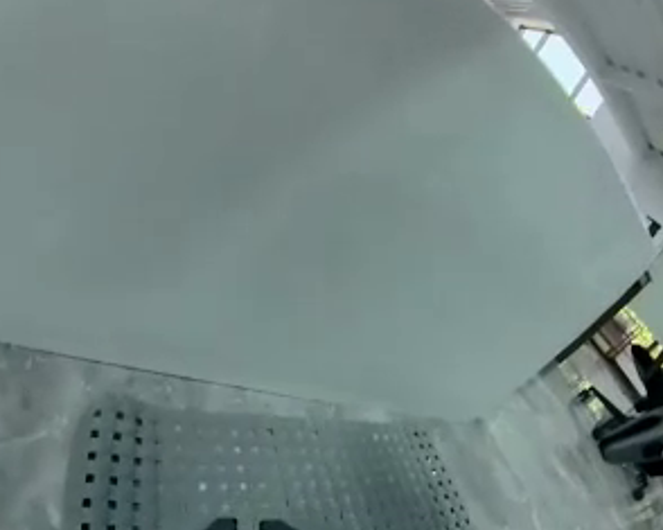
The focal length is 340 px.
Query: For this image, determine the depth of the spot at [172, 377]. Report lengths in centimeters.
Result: about 44.9 centimeters
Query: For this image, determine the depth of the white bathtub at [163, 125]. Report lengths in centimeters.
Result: about 29.2 centimeters
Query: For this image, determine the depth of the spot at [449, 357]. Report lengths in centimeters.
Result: about 62.5 centimeters
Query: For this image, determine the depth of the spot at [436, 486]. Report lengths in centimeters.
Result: about 57.0 centimeters
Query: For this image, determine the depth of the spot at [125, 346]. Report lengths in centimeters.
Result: about 39.8 centimeters
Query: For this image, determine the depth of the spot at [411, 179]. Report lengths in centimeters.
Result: about 39.9 centimeters
